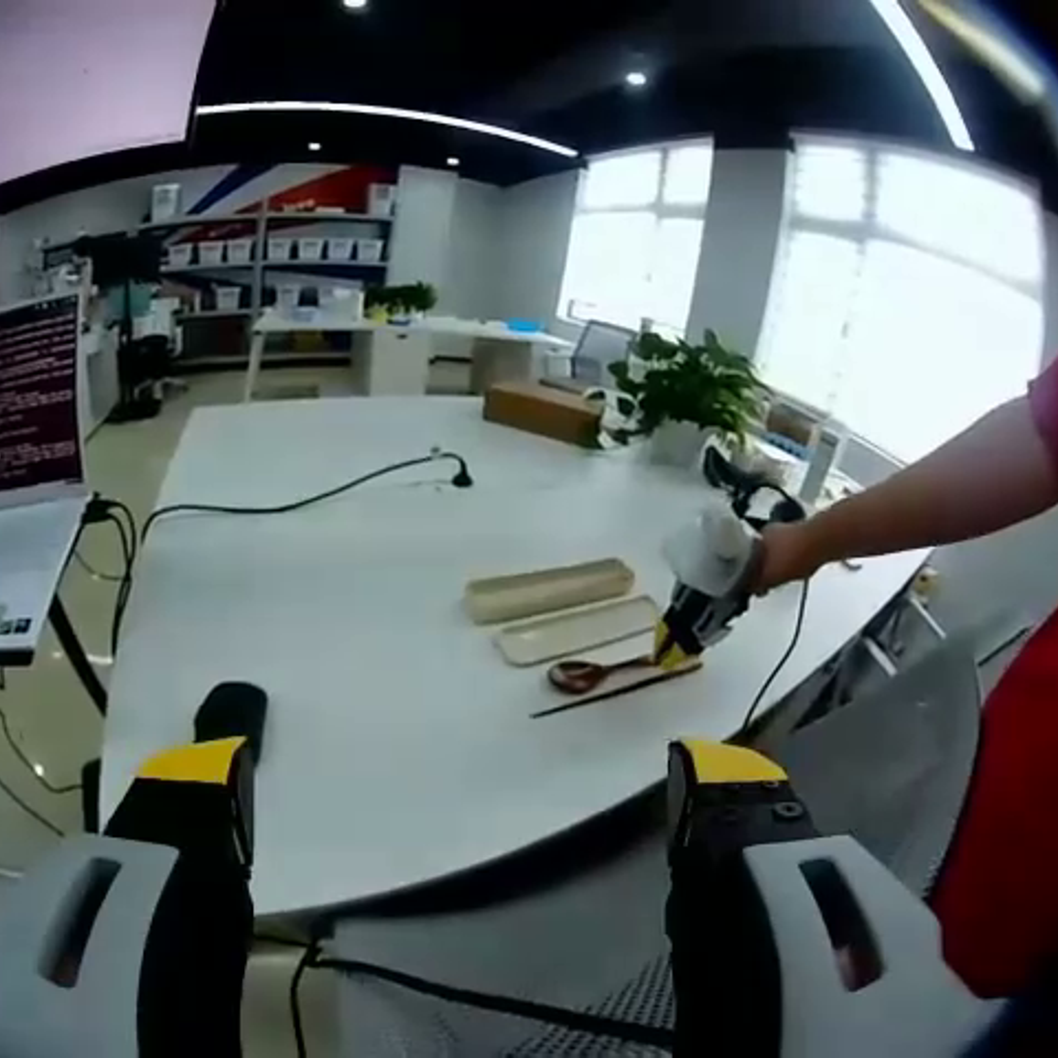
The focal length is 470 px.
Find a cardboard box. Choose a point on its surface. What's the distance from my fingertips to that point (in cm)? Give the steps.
Where the fingertips would meet: at (473, 713), depth ~ 12.4 cm
Cardboard box: at (523, 406), depth ~ 116.5 cm
Forward = object depth - fingertip depth = 116.5 - 12.4 = 104.1 cm
Right of the fingertips ~ 10.6 cm
Down from the fingertips ~ -37.5 cm
Straight-line distance = sqrt(forward**2 + right**2 + down**2) = sqrt(104.1**2 + 10.6**2 + (-37.5)**2) = 111.2 cm
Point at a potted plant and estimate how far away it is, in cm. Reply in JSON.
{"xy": [684, 391], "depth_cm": 107.3}
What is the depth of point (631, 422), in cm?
112.8
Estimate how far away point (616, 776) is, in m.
0.369
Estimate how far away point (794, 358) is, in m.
2.279
